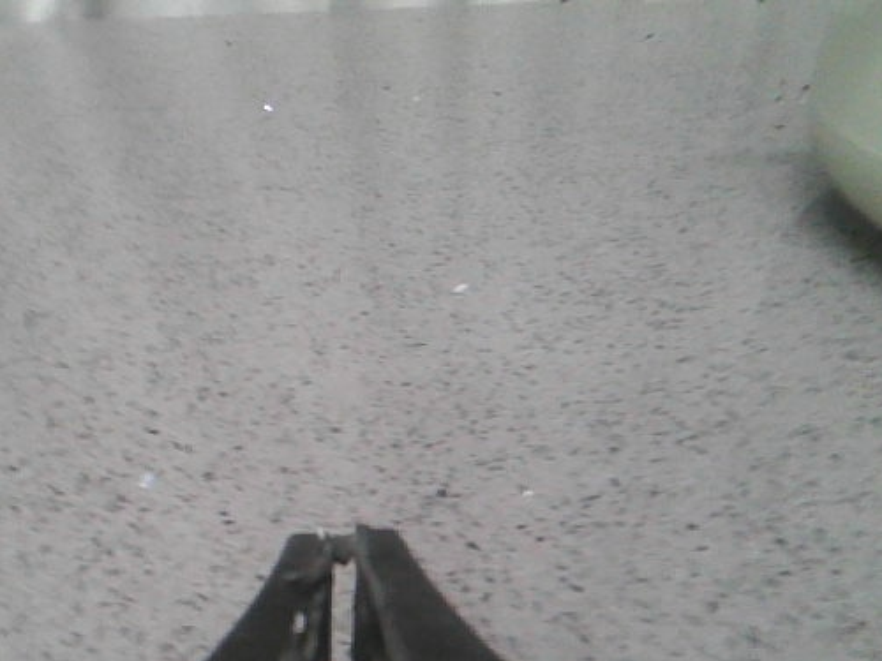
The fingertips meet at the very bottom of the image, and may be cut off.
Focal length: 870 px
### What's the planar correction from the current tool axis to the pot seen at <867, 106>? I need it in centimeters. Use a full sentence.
In the gripper's frame, pointing the fingers straight at the pot seen at <867, 106> calls for a shift of 15.2 centimeters right and 5.9 centimeters up.

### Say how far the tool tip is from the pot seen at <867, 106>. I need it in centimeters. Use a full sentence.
From the fingertips, the distance to the pot seen at <867, 106> comes to 22.9 centimeters.

